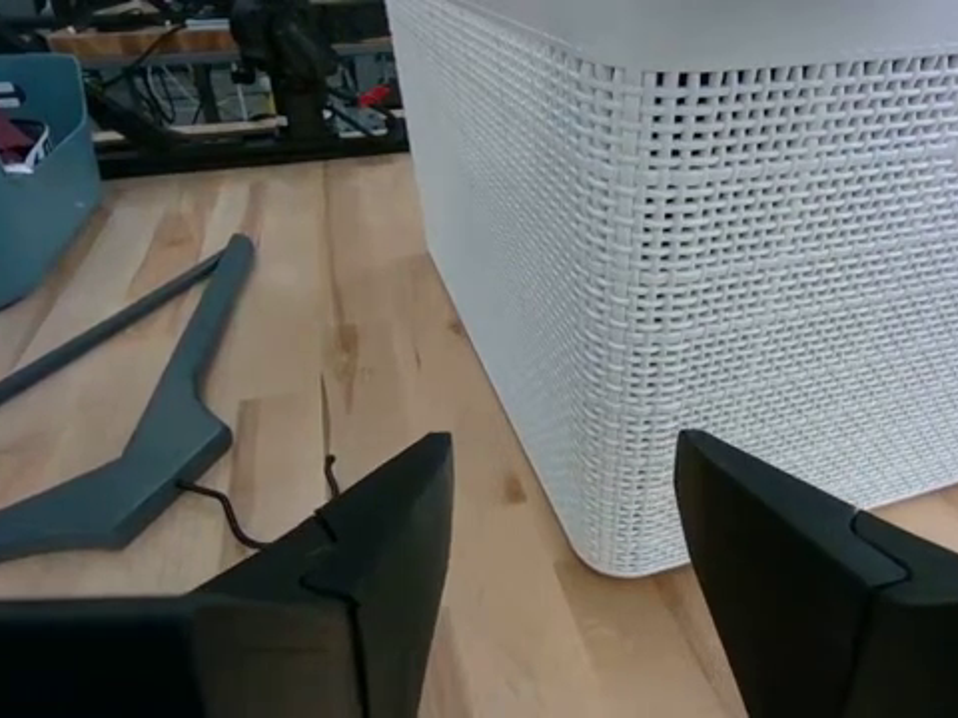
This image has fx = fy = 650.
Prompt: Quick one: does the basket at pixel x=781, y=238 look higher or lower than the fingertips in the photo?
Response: Higher

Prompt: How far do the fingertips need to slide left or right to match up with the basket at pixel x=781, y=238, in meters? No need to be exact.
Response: Right 0.06 meters

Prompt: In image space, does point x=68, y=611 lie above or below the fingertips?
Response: Below

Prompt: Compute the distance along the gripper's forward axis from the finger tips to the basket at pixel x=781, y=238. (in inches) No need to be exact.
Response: 3 inches

